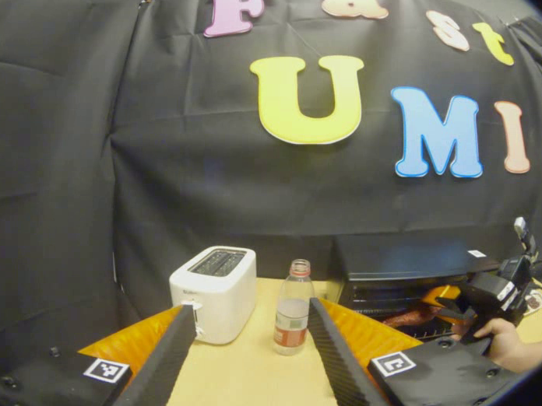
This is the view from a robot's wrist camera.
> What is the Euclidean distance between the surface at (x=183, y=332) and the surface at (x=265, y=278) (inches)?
I'd say 26.9 inches.
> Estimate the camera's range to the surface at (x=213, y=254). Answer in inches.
I'd estimate 21.8 inches.
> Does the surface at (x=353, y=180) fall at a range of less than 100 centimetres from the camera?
Yes
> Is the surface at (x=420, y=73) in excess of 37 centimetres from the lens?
Yes
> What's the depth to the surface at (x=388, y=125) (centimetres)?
66.3 centimetres or so.
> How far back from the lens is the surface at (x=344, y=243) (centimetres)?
Looks like 55.1 centimetres.
